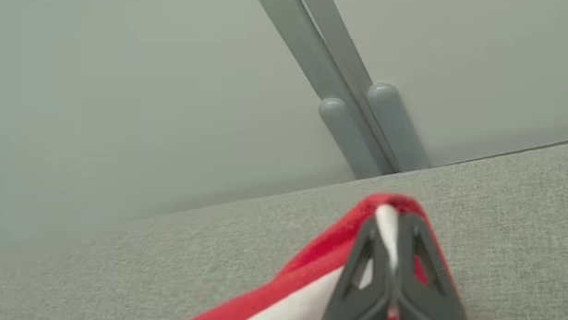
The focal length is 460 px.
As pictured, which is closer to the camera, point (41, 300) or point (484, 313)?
point (484, 313)

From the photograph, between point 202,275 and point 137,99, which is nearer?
point 202,275

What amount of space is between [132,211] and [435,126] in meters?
0.557

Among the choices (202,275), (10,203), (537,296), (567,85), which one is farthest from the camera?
(10,203)

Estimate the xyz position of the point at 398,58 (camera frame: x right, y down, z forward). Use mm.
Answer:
(132, -116, 517)

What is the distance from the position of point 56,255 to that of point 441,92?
0.423m

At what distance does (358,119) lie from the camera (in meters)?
0.598

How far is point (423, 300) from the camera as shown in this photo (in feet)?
0.249

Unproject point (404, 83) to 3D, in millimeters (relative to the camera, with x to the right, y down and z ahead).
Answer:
(146, -92, 538)

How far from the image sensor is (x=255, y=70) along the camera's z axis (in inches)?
22.93

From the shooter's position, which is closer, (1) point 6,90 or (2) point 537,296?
(2) point 537,296

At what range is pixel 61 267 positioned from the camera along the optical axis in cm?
36.7

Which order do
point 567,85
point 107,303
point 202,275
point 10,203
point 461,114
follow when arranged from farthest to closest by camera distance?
1. point 10,203
2. point 461,114
3. point 567,85
4. point 107,303
5. point 202,275

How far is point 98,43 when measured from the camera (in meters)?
0.615

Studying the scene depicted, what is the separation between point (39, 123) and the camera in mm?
749

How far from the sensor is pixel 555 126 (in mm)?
520

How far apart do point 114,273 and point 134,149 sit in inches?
17.51

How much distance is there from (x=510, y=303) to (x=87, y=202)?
0.831 metres

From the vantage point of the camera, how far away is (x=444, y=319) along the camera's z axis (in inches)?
2.77

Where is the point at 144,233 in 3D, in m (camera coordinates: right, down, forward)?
(-0.098, 0.054, 0.351)

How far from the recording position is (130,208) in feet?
2.821

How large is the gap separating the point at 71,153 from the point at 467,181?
0.699 m

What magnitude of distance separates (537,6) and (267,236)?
0.366 meters
